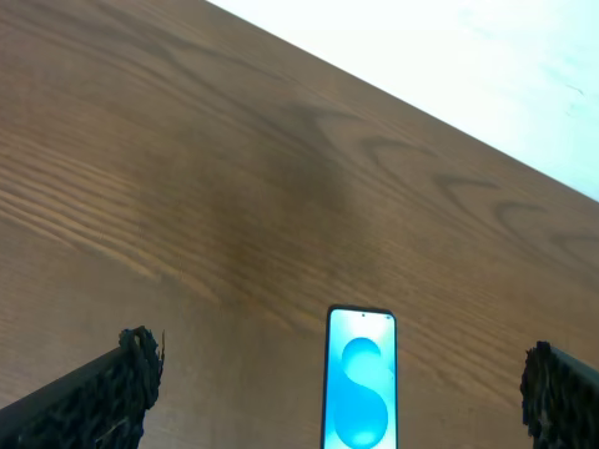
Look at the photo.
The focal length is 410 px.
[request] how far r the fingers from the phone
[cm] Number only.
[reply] 32.6
